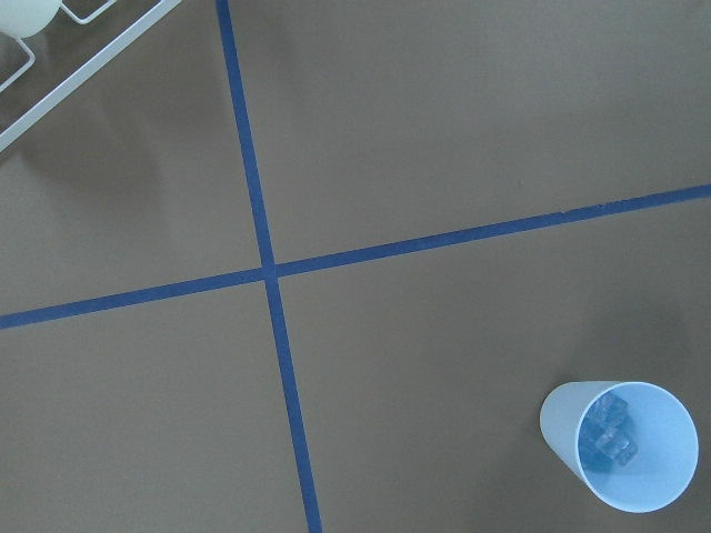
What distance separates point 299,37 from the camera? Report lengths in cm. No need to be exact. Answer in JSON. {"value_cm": 41}
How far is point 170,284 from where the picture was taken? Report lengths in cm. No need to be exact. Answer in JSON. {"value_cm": 39}
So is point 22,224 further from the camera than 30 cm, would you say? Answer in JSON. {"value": true}
